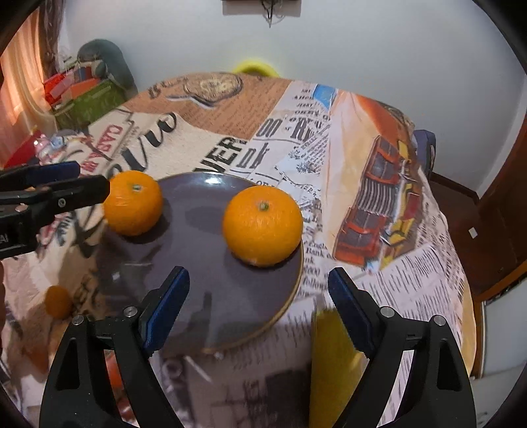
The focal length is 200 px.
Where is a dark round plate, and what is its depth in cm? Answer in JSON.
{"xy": [235, 301], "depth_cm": 15.2}
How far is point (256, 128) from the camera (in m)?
0.314
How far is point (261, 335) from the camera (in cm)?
14.1
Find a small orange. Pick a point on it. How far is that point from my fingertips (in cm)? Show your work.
Where the fingertips would meet: pixel (259, 274), depth ~ 12.9 cm
Small orange: pixel (262, 219), depth ~ 15.1 cm
Ahead = object depth - fingertip depth = 15.1 - 12.9 = 2.2 cm
Right of the fingertips ~ 0.3 cm
Down from the fingertips ~ -3.6 cm
Straight-line distance = sqrt(ahead**2 + right**2 + down**2) = sqrt(2.2**2 + 0.3**2 + (-3.6)**2) = 4.2 cm
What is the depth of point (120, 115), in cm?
31.3
